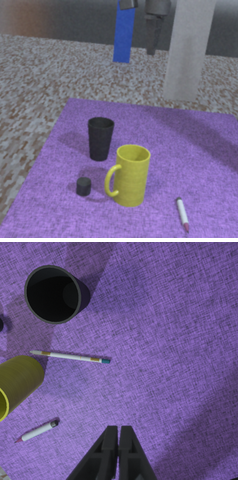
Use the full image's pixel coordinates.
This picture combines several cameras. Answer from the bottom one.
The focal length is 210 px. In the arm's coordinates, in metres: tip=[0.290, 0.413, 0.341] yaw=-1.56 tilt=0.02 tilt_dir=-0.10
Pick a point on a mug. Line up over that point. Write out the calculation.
Mug: at (10, 383)
Going straight down, the gripper lands at: (132, 338)
Offset right in the picture ≈ -0.172 m
Offset up in the picture ≈ -0.045 m
Picture right, in the arm's axes = (cos(yaw), sin(yaw)) = (cos(-1.56), sin(-1.56)) = (0.011, -1.000)
Picture up, in the arm's axes = (-sin(yaw), cos(yaw)) = (1.000, 0.011)
Move = offset right · picture right + offset up · picture up = -0.172 · (0.011, -1.000) + (-0.045) · (1.000, 0.011) = (-0.047, 0.172) m
Goal = tip + move = (0.290, 0.413) + (-0.047, 0.172) = (0.243, 0.585) m
Length of the move = √((-0.047)² + 0.172²) = 0.178 m
Lined up before the move (within 0.02 m)? 0.178 ≥ 0.02, so no
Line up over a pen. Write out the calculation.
Pen: at (70, 356)
Going straight down, the gripper lands at: (132, 338)
Offset right in the picture ≈ -0.112 m
Offset up in the picture ≈ -0.030 m
Picture right, in the arm's axes = (cos(yaw), sin(yaw)) = (cos(-1.56), sin(-1.56)) = (0.011, -1.000)
Picture up, in the arm's axes = (-sin(yaw), cos(yaw)) = (1.000, 0.011)
Move = offset right · picture right + offset up · picture up = -0.112 · (0.011, -1.000) + (-0.030) · (1.000, 0.011) = (-0.031, 0.112) m
Goal = tip + move = (0.290, 0.413) + (-0.031, 0.112) = (0.259, 0.525) m
Length of the move = √((-0.031)² + 0.112²) = 0.116 m
Lined up before the move (within 0.02 m)? 0.116 ≥ 0.02, so no
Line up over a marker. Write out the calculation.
Marker: at (38, 431)
Going straight down, the gripper lands at: (132, 338)
Offset right in the picture ≈ -0.190 m
Offset up in the picture ≈ -0.183 m
Picture right, in the arm's axes = (cos(yaw), sin(yaw)) = (cos(-1.56), sin(-1.56)) = (0.011, -1.000)
Picture up, in the arm's axes = (-sin(yaw), cos(yaw)) = (1.000, 0.011)
Move = offset right · picture right + offset up · picture up = -0.190 · (0.011, -1.000) + (-0.183) · (1.000, 0.011) = (-0.185, 0.188) m
Goal = tip + move = (0.290, 0.413) + (-0.185, 0.188) = (0.105, 0.601) m
Length of the move = √((-0.185)² + 0.188²) = 0.264 m
Lined up before the move (within 0.02 m)? 0.264 ≥ 0.02, so no
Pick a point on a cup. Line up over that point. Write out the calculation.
Cup: at (55, 294)
Going straight down, the gripper lands at: (132, 338)
Offset right in the picture ≈ -0.118 m
Offset up in the picture ≈ 0.076 m
Picture right, in the arm's axes = (cos(yaw), sin(yaw)) = (cos(-1.56), sin(-1.56)) = (0.011, -1.000)
Picture up, in the arm's axes = (-sin(yaw), cos(yaw)) = (1.000, 0.011)
Move = offset right · picture right + offset up · picture up = -0.118 · (0.011, -1.000) + 0.076 · (1.000, 0.011) = (0.075, 0.119) m
Goal = tip + move = (0.290, 0.413) + (0.075, 0.119) = (0.365, 0.532) m
Length of the move = √(0.075² + 0.119²) = 0.141 m
Lined up before the move (within 0.02 m)? 0.141 ≥ 0.02, so no
